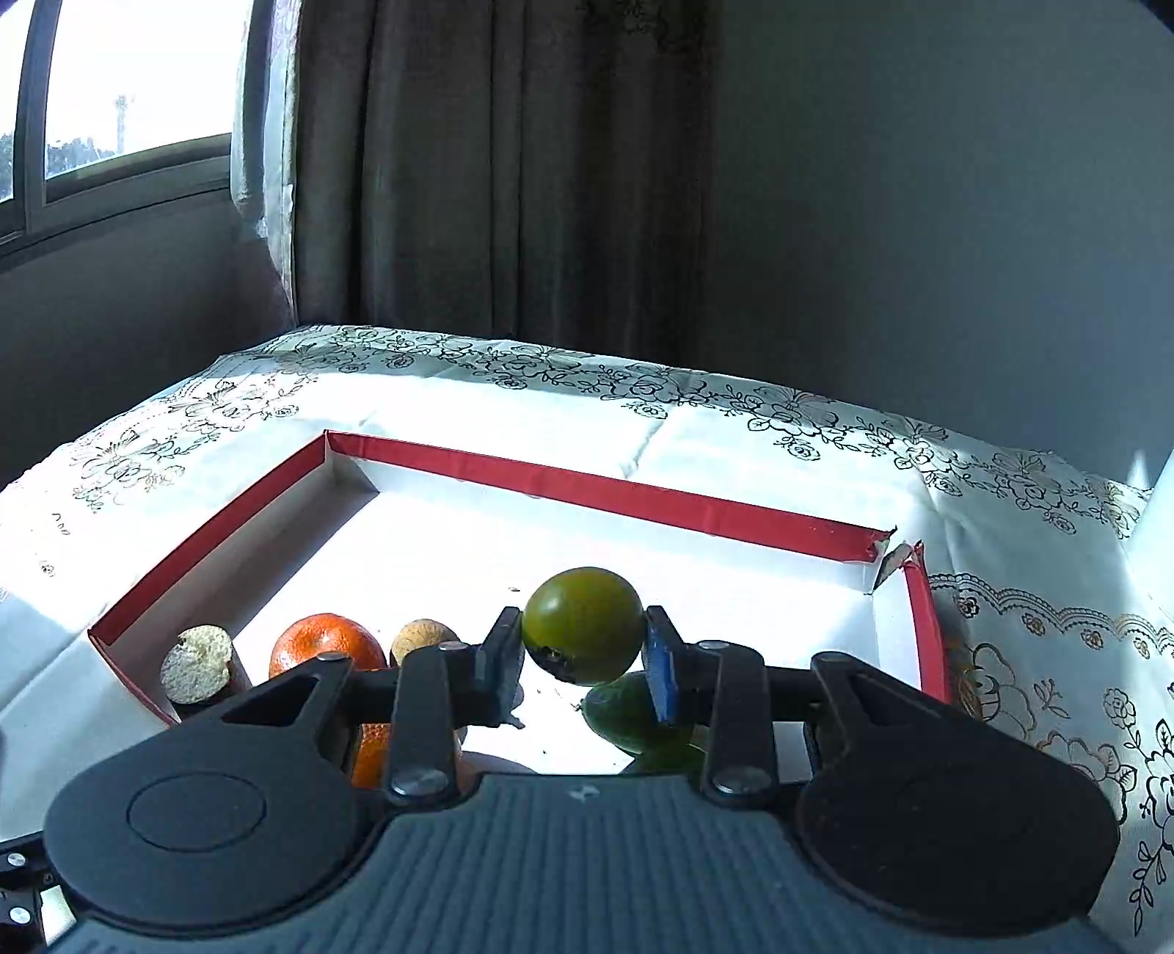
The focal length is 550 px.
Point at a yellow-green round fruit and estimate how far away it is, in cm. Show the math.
Location: (585, 617)
Opposite edges: (583, 567), (583, 685)
Size in the image = 685 - 567 = 118 px
True size ≈ 2.9 cm
Depth = focal length · true size / size in the image = 550 · 2.9 / 118 = 13.5 cm
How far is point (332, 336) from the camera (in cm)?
57.9
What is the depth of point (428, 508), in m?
0.293
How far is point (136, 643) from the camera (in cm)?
17.8
